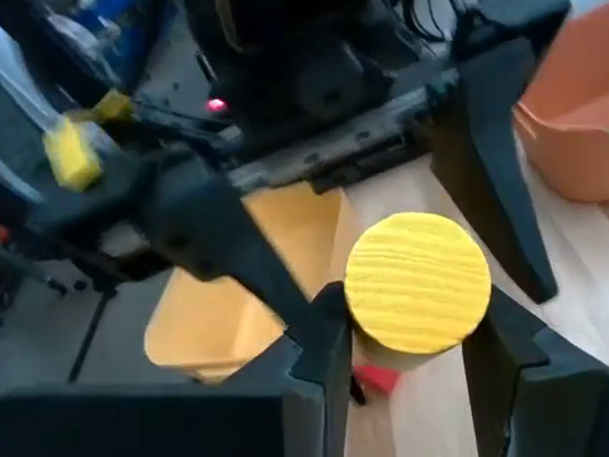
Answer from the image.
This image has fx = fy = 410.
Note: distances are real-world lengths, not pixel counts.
Please give distance of pixel (489, 352) from pixel (127, 169).
Answer: Straight line: 110 mm.
If I'm looking through this camera, how far away is pixel (519, 146)?
Answer: The camera is 520 mm from pixel (519, 146).
Is the gap between the camera and pixel (127, 169) smaller than 50 mm?
Answer: No.
